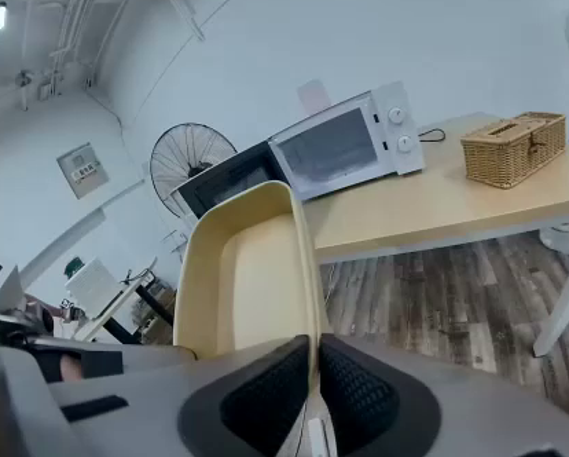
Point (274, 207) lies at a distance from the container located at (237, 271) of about 0.075 meters.
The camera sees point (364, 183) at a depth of 0.669 meters.
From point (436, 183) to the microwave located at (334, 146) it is 0.330 meters.
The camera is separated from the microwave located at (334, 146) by 0.634 meters.
